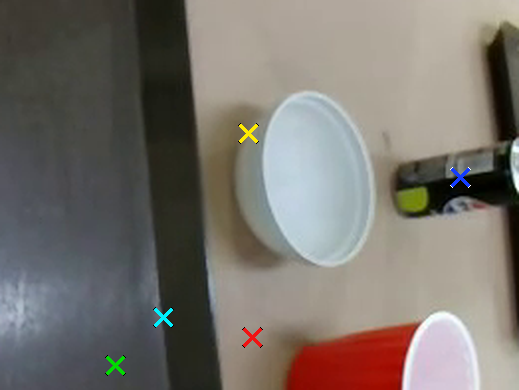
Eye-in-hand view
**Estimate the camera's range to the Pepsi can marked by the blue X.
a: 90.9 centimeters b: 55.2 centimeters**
b

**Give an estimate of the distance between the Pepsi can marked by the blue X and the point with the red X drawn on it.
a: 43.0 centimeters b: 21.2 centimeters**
b

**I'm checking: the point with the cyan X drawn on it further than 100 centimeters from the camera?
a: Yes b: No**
b

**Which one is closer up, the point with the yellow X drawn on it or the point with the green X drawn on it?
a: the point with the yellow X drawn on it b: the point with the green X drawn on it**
b

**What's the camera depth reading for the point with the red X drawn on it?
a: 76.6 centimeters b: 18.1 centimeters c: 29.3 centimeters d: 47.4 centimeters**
d

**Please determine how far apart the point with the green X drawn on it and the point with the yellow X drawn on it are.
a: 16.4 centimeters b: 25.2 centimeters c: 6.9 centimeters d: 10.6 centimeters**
a

